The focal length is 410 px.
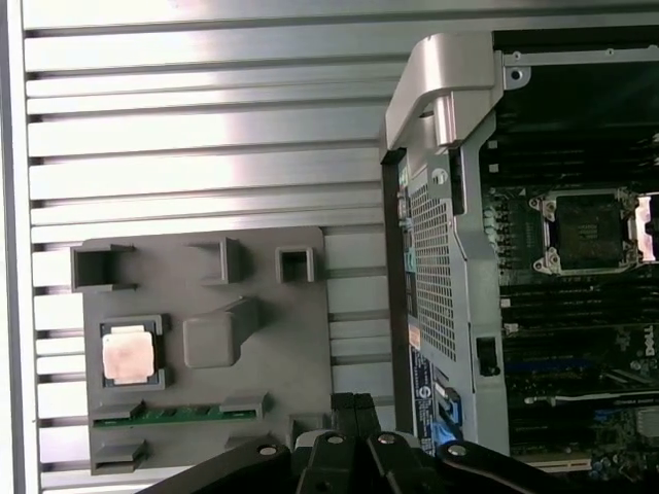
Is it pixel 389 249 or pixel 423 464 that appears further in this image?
pixel 389 249

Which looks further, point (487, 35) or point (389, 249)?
point (389, 249)

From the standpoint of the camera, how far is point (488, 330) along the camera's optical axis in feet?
0.676

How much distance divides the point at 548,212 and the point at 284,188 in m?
0.235

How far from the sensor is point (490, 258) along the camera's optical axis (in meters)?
0.206

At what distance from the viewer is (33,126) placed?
1.228 ft

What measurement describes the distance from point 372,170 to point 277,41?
15.0 cm

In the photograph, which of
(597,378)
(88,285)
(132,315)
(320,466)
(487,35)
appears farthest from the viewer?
(132,315)

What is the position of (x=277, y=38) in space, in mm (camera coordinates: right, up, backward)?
(-47, 199, -381)

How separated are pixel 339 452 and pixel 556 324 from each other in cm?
32.3

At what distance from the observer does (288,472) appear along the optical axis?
0.104m

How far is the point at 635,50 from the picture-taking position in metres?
0.212

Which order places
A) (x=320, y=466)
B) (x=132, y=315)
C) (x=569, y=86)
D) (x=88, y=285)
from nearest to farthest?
(x=320, y=466) → (x=569, y=86) → (x=88, y=285) → (x=132, y=315)

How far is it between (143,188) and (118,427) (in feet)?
0.705

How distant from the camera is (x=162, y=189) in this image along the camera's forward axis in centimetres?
37.4

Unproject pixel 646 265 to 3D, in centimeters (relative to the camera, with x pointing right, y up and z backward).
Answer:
(28.4, -1.2, -36.0)

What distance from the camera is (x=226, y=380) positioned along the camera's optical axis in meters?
0.364

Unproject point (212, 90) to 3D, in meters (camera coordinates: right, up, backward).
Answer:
(-0.107, 0.150, -0.378)

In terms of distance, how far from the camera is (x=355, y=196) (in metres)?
0.378

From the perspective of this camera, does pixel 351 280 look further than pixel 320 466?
Yes

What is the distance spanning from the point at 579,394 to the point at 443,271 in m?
0.145

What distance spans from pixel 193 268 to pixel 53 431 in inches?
7.71

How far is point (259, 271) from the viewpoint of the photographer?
14.51 inches
